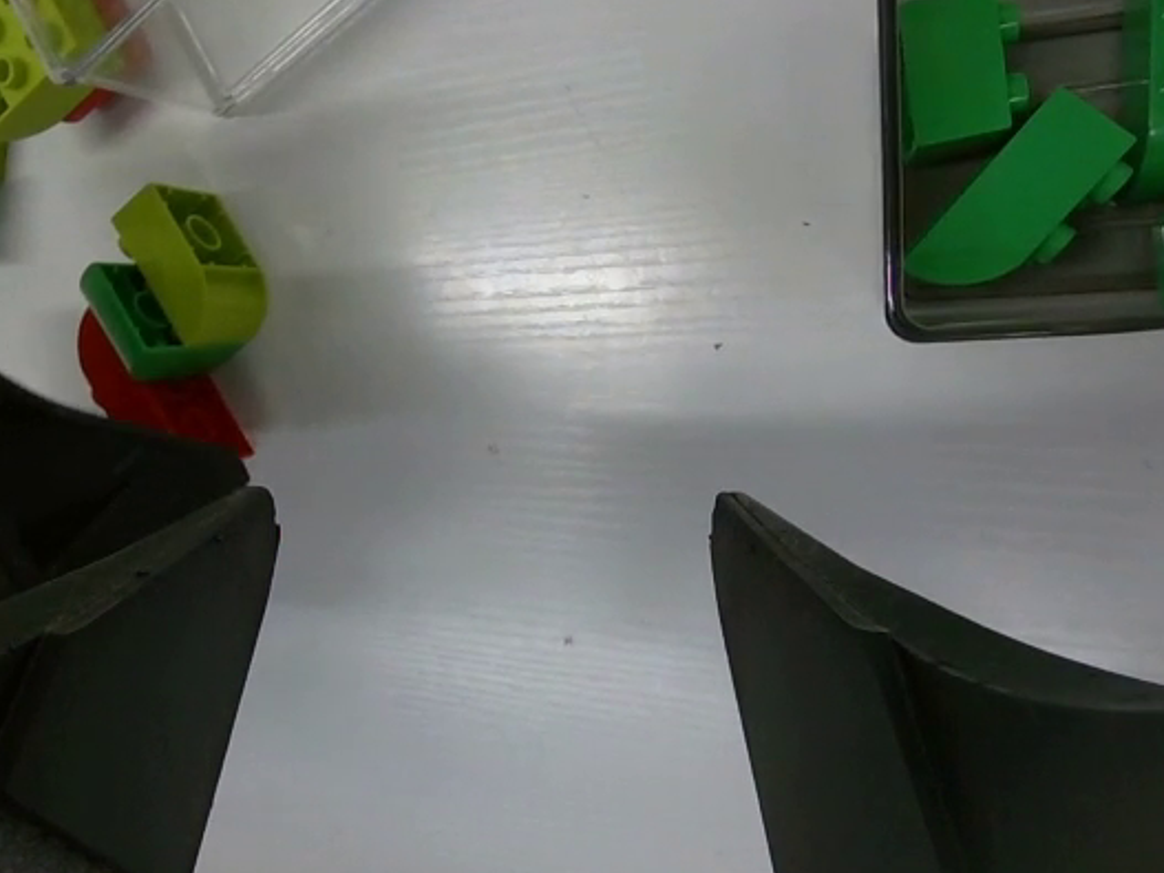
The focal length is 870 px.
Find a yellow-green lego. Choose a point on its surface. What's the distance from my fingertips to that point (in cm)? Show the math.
Where the fingertips would meet: pixel (488, 512), depth ≈ 14.9 cm
Yellow-green lego: pixel (182, 239), depth ≈ 25.9 cm
Forward = object depth - fingertip depth = 25.9 - 14.9 = 11.0 cm
Right of the fingertips ≈ -9.6 cm
Down from the fingertips ≈ -6.7 cm
Distance = √(forward² + right² + down²) = √(11.0² + (-9.6)² + (-6.7)²) = 16.1 cm
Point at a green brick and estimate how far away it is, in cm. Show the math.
Pixel: (1061, 162)
Opposite edges: (984, 172), (1065, 246)
Size in pixels = √((1065 - 984)² + (246 - 172)²) = 110 px
True size ≈ 2.4 cm
Distance = focal length × true size / size in pixels = 870 × 2.4 / 110 = 19.0 cm
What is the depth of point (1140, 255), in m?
0.203
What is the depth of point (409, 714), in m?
0.286
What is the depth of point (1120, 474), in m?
0.212
